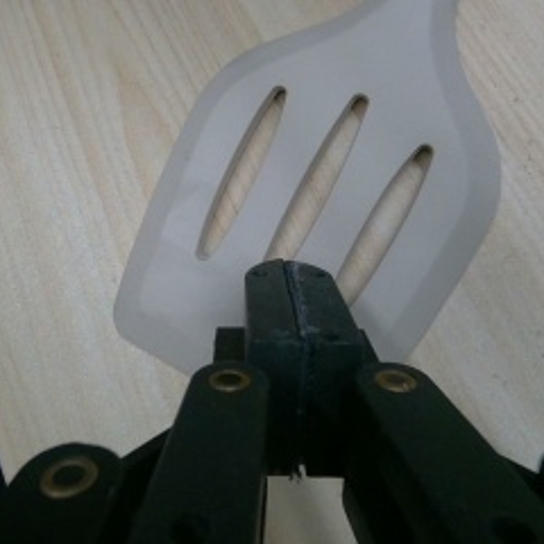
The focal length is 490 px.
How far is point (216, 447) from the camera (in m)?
0.06
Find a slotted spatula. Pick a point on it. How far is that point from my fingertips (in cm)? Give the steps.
Where the fingertips would meet: at (280, 300), depth ~ 11.2 cm
Slotted spatula: at (377, 57), depth ~ 12.6 cm
Forward = object depth - fingertip depth = 12.6 - 11.2 = 1.4 cm
Right of the fingertips ~ 2.6 cm
Down from the fingertips ~ -6.1 cm
Total distance = sqrt(forward**2 + right**2 + down**2) = sqrt(1.4**2 + 2.6**2 + (-6.1)**2) = 6.8 cm
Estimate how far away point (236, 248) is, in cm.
12.0
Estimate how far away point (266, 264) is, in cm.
11.9
